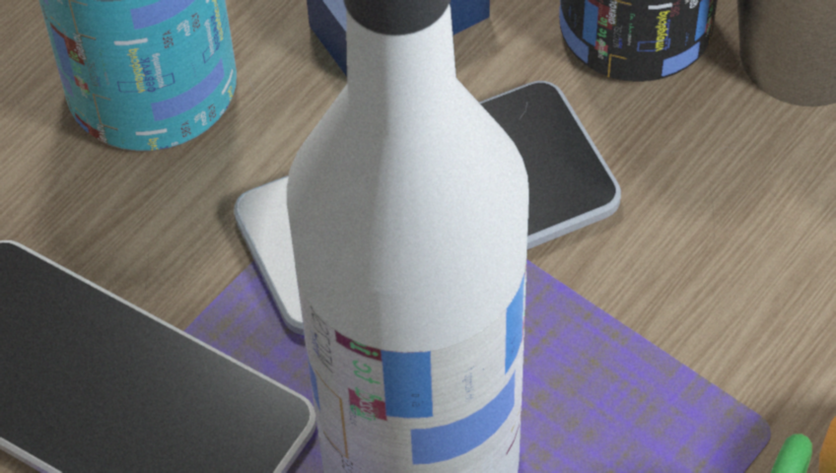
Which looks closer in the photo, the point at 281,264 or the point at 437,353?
the point at 437,353

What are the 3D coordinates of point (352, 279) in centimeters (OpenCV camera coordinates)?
(-2.0, 1.3, 65.1)

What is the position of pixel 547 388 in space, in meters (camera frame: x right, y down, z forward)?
(0.051, 0.060, 0.841)

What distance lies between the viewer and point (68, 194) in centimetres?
89.7

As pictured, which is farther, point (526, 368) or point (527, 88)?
point (527, 88)

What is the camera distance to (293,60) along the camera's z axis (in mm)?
931

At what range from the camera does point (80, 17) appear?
32.67 inches

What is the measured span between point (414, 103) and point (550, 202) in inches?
10.99

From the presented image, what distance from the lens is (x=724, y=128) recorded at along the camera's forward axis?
2.975ft

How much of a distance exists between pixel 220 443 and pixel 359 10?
0.953 feet

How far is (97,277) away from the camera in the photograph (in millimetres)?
874

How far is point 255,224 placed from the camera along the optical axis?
87.6cm

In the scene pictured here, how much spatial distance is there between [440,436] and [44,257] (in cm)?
22.1

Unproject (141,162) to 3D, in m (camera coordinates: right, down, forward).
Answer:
(-0.117, -0.032, 0.905)

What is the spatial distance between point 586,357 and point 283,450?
0.415 feet

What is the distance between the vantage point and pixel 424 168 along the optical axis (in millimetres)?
624

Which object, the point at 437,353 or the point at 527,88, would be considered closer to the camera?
the point at 437,353

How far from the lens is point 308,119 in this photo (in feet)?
3.00

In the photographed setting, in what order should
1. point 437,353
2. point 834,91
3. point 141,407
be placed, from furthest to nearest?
point 834,91 → point 141,407 → point 437,353

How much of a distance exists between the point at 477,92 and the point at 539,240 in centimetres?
8.3

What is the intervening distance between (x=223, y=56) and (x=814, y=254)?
25.7 centimetres

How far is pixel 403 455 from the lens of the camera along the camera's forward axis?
742 millimetres

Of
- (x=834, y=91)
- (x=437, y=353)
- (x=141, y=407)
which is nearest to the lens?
(x=437, y=353)
